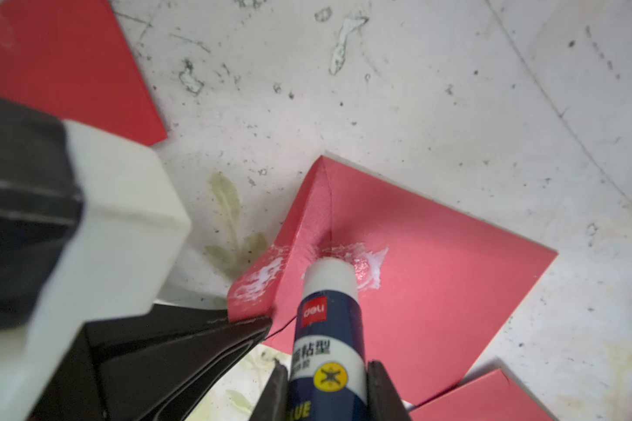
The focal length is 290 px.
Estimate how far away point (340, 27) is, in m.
0.111
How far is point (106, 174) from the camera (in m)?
0.057
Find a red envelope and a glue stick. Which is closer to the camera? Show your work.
Red envelope: pixel (430, 274), depth ≈ 14.1 cm
Glue stick: pixel (328, 319), depth ≈ 9.7 cm
Depths: 9.7 < 14.1
Closer to the camera: glue stick
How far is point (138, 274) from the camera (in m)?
0.062
